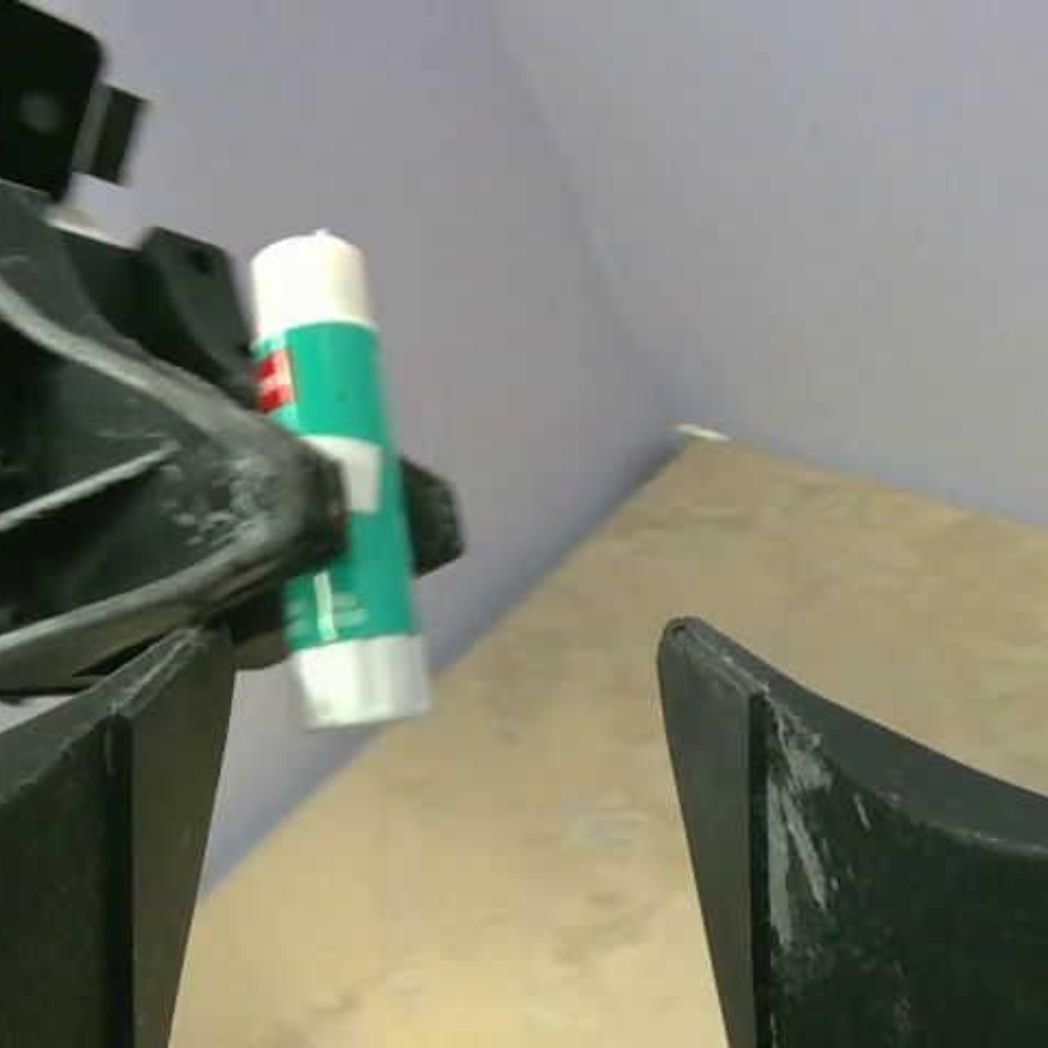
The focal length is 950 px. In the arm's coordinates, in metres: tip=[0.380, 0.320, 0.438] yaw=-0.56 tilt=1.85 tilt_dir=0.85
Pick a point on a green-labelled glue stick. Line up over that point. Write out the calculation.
Green-labelled glue stick: at (352, 616)
Going straight down, the gripper lands at: (444, 704)
Offset right in the image: about -0.001 m
Offset up in the image: about -0.008 m (measured parallel to the ground, though from here the point appears above the landing spot)
Image right, in the arm's axes = (cos(yaw), sin(yaw)) = (cos(-0.56), sin(-0.56)) = (0.847, -0.531)
Image up, in the arm's axes = (-sin(yaw), cos(yaw)) = (0.531, 0.847)
Move = offset right * image right + offset up * image up = -0.001 * (0.847, -0.531) + (-0.008) * (0.531, 0.847) = (-0.005, -0.006) m
Goal = tip + move = (0.380, 0.320) + (-0.005, -0.006) = (0.375, 0.314) m
Distance to move = sqrt((-0.005)^2 + (-0.006)^2) = 0.008 m
Lined up already (within 0.02 m)? 0.008 < 0.02, so yes
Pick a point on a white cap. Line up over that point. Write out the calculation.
White cap: at (306, 271)
Going straight down, the gripper lands at: (444, 704)
Offset right in the image: about 0.011 m (measured parallel to the ground, though from here the point appears left of the landing spot)
Offset up in the image: about 0.026 m
Image right, in the arm's axes = (cos(yaw), sin(yaw)) = (cos(-0.56), sin(-0.56)) = (0.847, -0.531)
Image up, in the arm's axes = (-sin(yaw), cos(yaw)) = (0.531, 0.847)
Move = offset right * image right + offset up * image up = 0.011 * (0.847, -0.531) + 0.026 * (0.531, 0.847) = (0.023, 0.016) m
Goal = tip + move = (0.380, 0.320) + (0.023, 0.016) = (0.403, 0.336) m
Distance to move = sqrt(0.023^2 + 0.016^2) = 0.028 m
Lined up already (within 0.02 m)? 0.028 >= 0.02, so no
